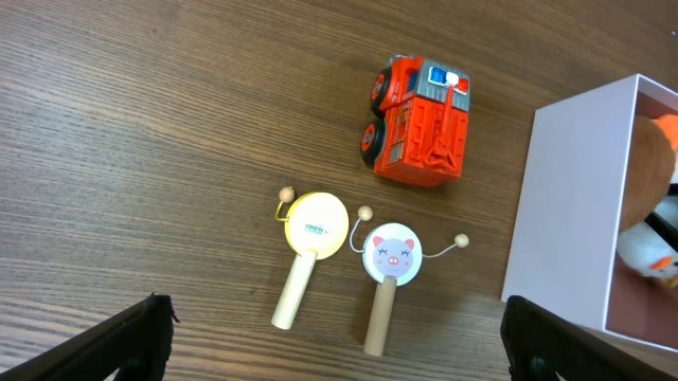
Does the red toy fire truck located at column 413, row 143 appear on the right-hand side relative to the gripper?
yes

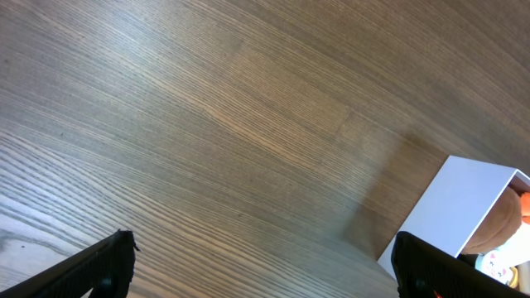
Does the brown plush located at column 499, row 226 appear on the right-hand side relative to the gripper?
yes

